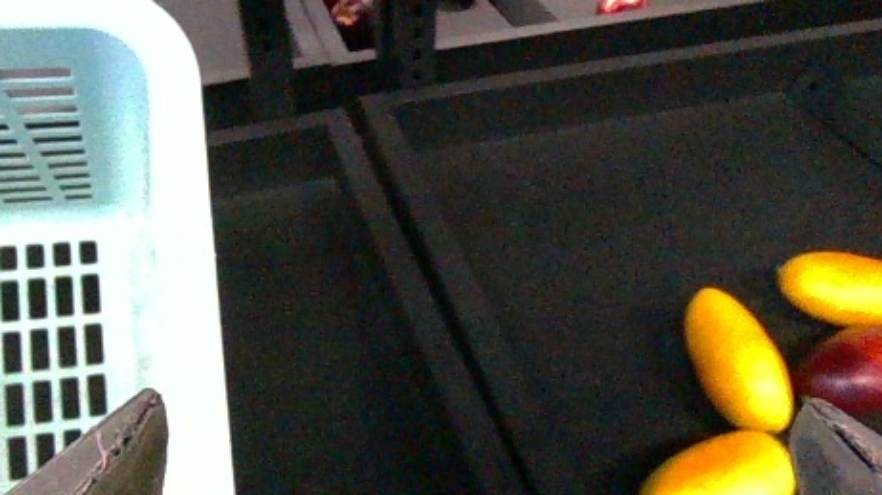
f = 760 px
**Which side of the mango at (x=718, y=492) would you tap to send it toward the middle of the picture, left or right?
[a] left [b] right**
b

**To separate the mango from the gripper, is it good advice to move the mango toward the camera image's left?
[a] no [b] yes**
a

